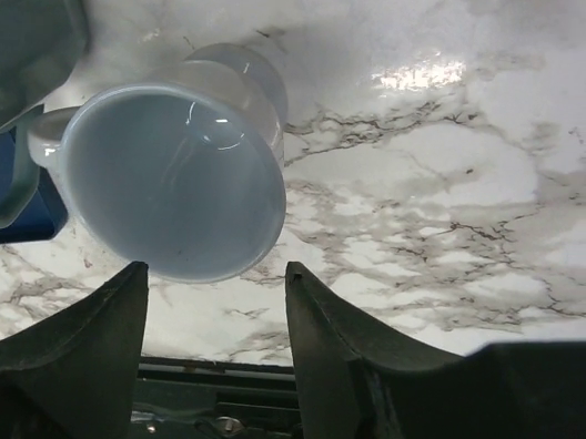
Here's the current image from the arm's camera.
After the wrist spins the camera 360 degrees about its viewing axis, where does the mug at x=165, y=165 appear, left or right?
Options: left | right
Answer:
left
If the camera swivels sideways, in which direction, right or left, is the mug lost before it is ever centred?
Options: right | left
Answer:
right
